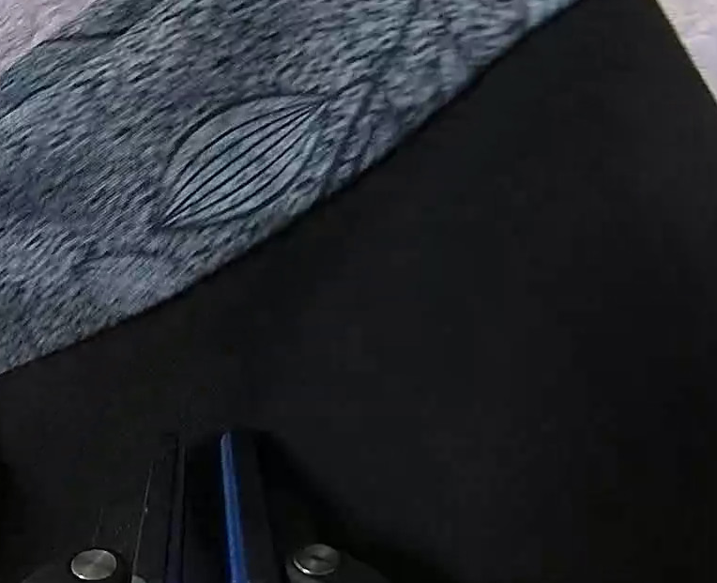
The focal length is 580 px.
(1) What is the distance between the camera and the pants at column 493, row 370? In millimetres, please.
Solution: 110
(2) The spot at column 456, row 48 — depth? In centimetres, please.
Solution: 11.7
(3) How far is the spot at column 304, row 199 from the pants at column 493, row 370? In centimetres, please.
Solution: 5.3
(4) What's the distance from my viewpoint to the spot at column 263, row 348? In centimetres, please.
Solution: 12.5
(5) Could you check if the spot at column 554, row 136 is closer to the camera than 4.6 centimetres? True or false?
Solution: false
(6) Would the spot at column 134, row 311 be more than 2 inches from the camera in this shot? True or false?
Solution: true
